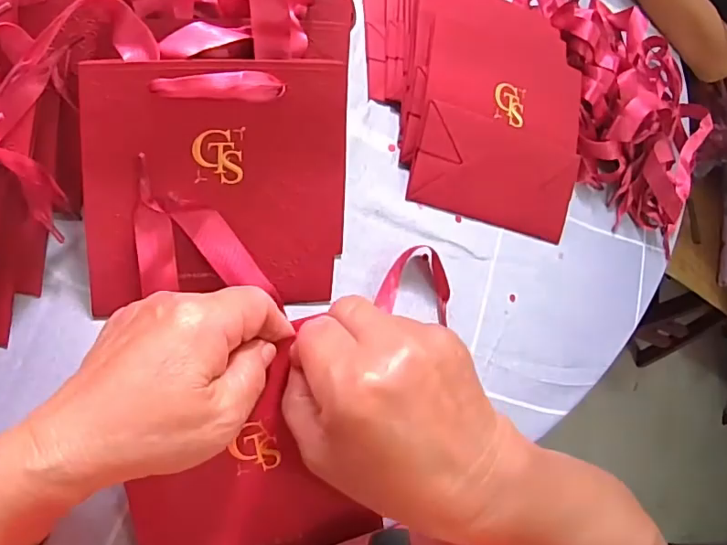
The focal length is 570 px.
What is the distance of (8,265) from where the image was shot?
24.5 centimetres

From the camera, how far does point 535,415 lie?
1.248 ft

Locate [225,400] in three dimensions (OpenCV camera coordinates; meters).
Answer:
(-0.052, 0.050, 0.208)

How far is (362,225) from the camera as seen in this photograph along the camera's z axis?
0.358 meters

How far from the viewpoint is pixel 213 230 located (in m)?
0.285

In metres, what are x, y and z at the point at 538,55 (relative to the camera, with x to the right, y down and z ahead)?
(0.146, -0.163, 0.404)

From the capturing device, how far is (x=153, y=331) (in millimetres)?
202

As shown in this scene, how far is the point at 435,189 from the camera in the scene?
37.8 centimetres

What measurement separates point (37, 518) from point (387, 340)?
156 mm

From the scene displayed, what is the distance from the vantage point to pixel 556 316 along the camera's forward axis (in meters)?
0.408

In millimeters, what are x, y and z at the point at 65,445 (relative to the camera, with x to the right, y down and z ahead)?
(-105, 65, 177)

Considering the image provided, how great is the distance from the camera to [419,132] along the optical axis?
368 millimetres

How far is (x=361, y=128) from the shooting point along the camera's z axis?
1.237ft
